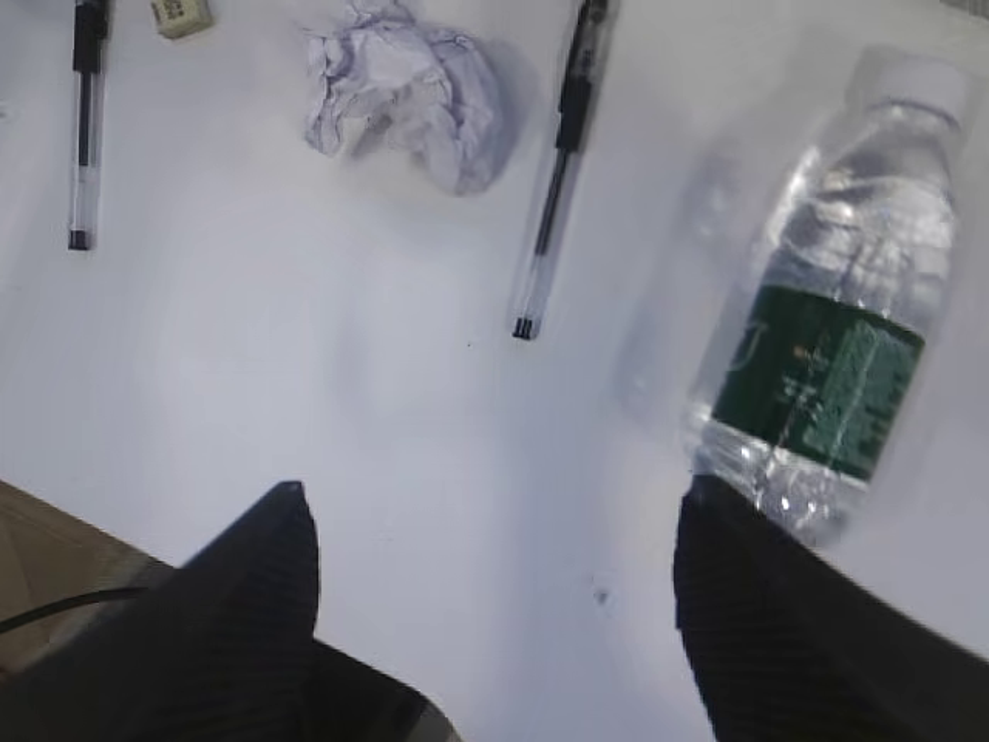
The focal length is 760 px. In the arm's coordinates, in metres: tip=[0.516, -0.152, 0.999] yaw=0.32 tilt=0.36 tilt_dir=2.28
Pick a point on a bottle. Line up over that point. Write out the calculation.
Bottle: pixel (825, 333)
Going straight down, the gripper lands at: (549, 355)
Gap right in the image ≈ 0.097 m
Gap up in the image ≈ 0.015 m
Image right, in the arm's axes = (cos(yaw), sin(yaw)) = (cos(0.32), sin(0.32)) = (0.949, 0.315)
Image up, in the arm's axes = (-sin(yaw), cos(yaw)) = (-0.315, 0.949)
Move = gap right × image right + gap up × image up = 0.097 × (0.949, 0.315) + 0.015 × (-0.315, 0.949) = (0.087, 0.045) m
Target = tip + move = (0.516, -0.152) + (0.087, 0.045) = (0.603, -0.107) m
Length of the move = √(0.087² + 0.045²) = 0.098 m
Lined up to begin with (within 0.02 m)? 0.098 ≥ 0.02, so no
